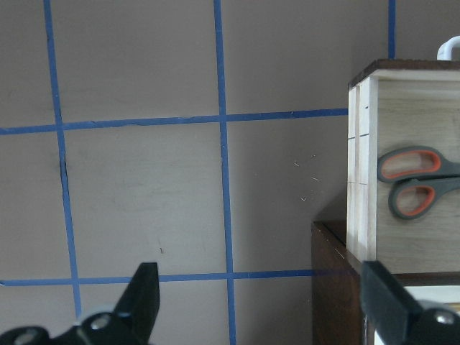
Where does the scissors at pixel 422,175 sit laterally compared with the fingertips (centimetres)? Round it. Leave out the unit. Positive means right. 20
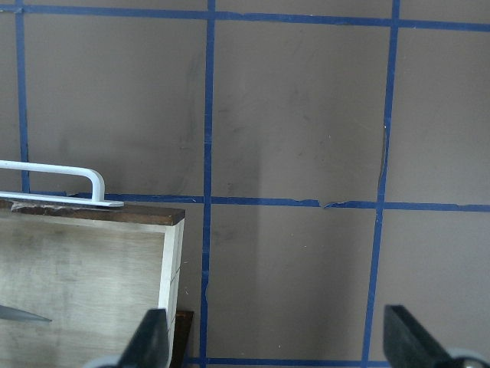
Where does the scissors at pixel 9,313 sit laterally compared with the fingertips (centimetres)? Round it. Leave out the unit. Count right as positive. -26
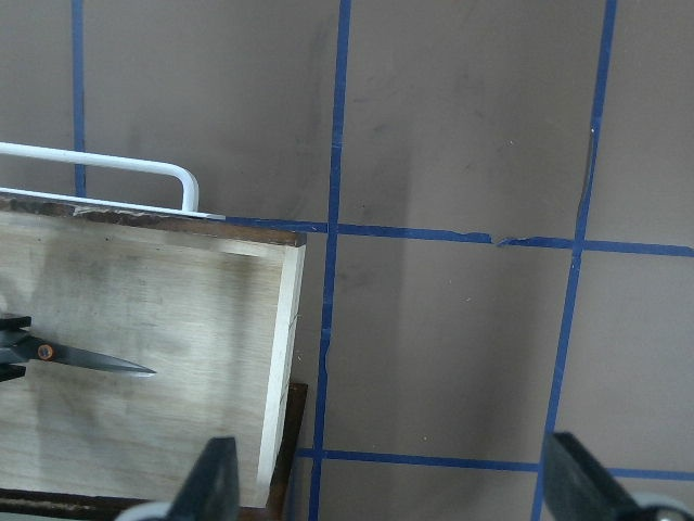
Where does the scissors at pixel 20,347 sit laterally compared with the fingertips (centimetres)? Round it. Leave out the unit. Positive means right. -25
